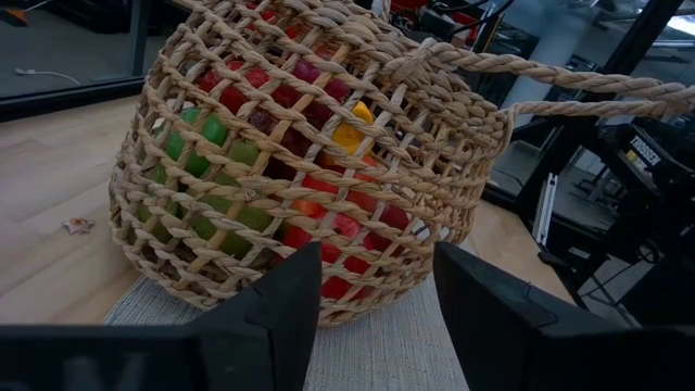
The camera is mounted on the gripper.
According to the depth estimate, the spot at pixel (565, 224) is 768 mm from the camera.
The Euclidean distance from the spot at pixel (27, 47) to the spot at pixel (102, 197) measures 3331 mm.
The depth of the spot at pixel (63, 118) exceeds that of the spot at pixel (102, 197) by 86 mm.
